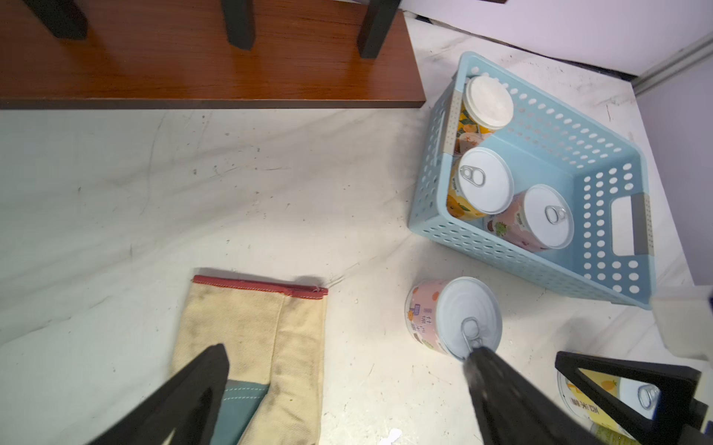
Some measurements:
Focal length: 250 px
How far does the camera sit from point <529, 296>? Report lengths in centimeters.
Looks like 34.3 centimeters.
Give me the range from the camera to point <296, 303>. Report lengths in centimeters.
24.3 centimeters.
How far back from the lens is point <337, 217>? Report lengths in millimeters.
294 millimeters.
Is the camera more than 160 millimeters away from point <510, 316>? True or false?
true
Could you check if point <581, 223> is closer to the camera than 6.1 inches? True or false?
false
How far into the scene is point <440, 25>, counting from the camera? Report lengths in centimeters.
42.0 centimeters.
